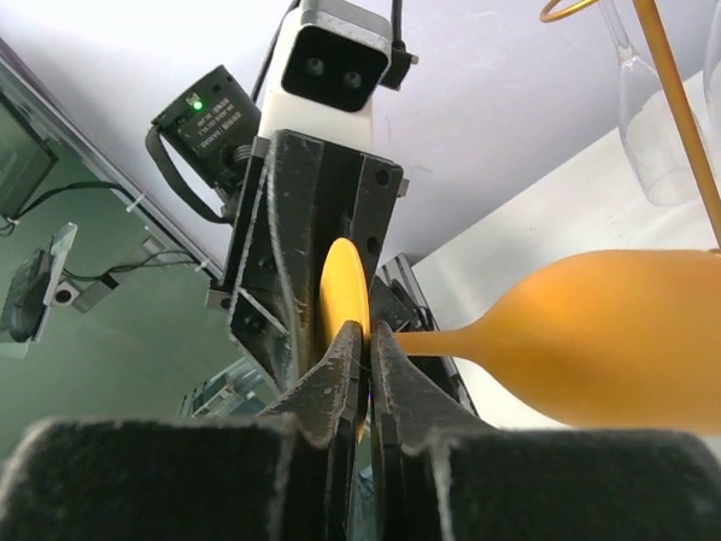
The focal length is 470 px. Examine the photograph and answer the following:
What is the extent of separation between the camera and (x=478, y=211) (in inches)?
34.93

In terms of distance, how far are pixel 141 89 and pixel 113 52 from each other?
61mm

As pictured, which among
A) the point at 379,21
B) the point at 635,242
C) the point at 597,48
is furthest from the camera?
the point at 597,48

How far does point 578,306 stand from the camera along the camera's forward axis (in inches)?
6.88

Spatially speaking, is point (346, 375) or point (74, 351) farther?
point (74, 351)

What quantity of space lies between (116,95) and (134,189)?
0.479 ft

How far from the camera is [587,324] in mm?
171

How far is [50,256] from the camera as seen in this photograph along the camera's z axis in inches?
27.53

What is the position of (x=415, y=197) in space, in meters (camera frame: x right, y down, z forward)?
(0.101, -0.135, 0.866)

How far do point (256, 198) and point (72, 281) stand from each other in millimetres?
776

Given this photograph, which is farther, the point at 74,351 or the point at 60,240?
the point at 74,351

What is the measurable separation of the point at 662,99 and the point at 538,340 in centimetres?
28.7

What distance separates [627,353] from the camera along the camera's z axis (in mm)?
166

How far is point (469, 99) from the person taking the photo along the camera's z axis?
0.795 metres

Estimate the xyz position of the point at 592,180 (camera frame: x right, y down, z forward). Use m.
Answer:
(0.353, -0.137, 0.705)

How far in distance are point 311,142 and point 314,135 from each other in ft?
0.086

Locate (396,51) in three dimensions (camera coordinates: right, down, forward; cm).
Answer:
(1.6, -9.7, 20.8)

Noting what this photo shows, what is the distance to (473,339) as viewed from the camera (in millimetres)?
183

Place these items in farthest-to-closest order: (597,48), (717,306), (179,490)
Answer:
1. (597,48)
2. (717,306)
3. (179,490)

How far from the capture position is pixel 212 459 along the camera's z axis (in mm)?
33

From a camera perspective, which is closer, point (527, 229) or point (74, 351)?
point (527, 229)

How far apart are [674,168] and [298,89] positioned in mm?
343

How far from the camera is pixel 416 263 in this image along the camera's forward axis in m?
0.851
